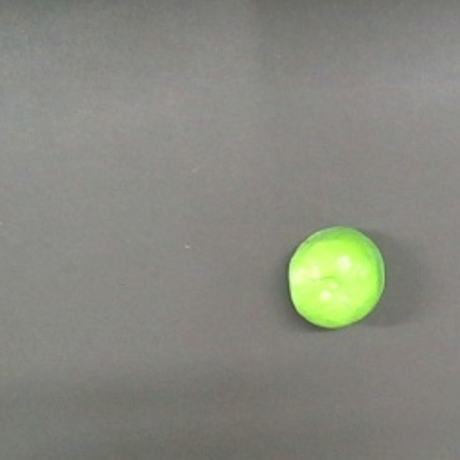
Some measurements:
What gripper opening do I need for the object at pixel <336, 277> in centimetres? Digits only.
7.4

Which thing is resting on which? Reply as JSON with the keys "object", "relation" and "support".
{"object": "green round object", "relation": "on", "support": "grey surface"}

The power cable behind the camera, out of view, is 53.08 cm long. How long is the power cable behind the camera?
The power cable is 53.08 cm long.

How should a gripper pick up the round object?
Gently, gripping opposite sides so it doesn't roll

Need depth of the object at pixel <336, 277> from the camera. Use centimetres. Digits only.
51.2

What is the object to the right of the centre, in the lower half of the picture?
A shiny, bright green round object

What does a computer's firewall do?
Filters network traffic to block unwanted connections

